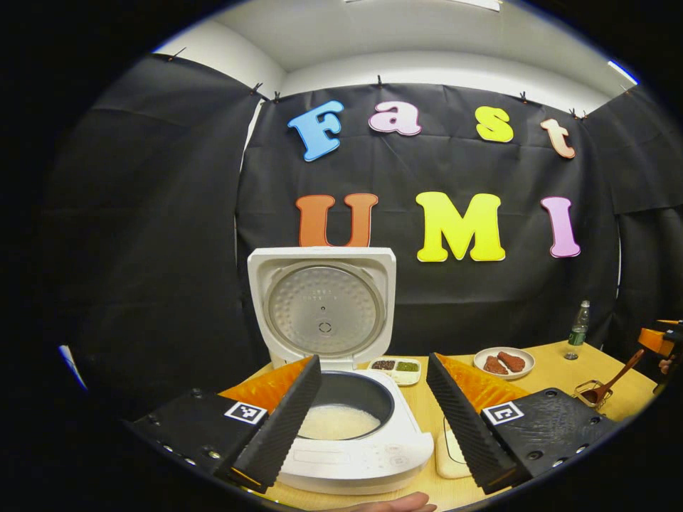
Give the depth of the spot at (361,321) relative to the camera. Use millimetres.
Approximately 347mm.
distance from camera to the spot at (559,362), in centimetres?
It's about 35.2cm away.
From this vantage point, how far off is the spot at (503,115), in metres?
The spot at (503,115) sits about 0.603m away.
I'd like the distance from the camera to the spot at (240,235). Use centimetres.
Approximately 82.7cm.
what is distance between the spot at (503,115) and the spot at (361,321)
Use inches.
Looks like 41.8in.
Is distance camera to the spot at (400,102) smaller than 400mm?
no
